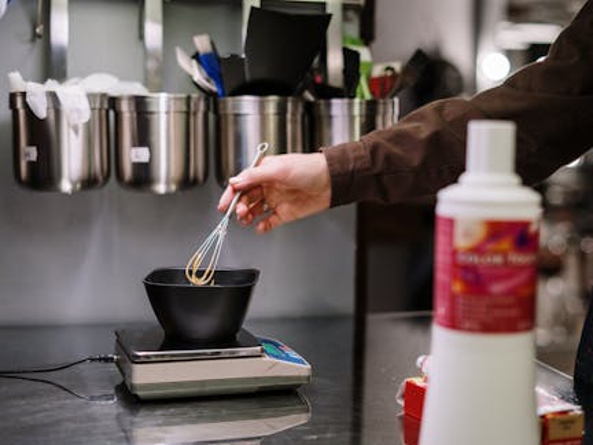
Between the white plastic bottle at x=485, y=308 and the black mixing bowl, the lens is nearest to the white plastic bottle.
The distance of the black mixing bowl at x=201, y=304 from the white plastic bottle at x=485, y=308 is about 0.49 m.
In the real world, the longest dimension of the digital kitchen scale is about 0.21 m.
